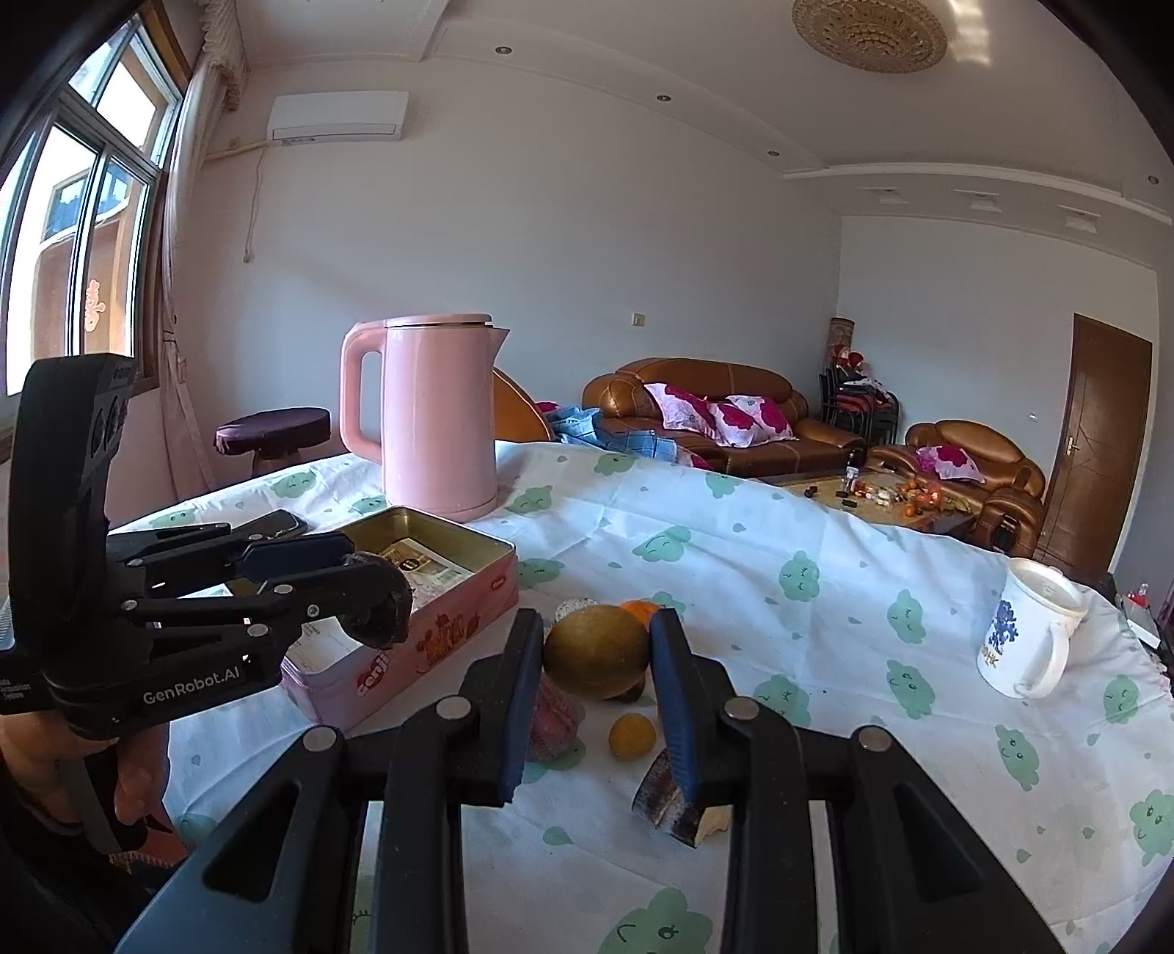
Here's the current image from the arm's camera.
Input: What would you say the width of the golden-brown round fruit at (x=596, y=650) is, in centimetres?
Output: 2.6
Input: Is the golden-brown round fruit at (x=596, y=650) or is the pink tin box the farther one from the camera?
Output: pink tin box
Input: Checking: how far is the pink kettle from my camera right now, in centimetres?
Output: 46.1
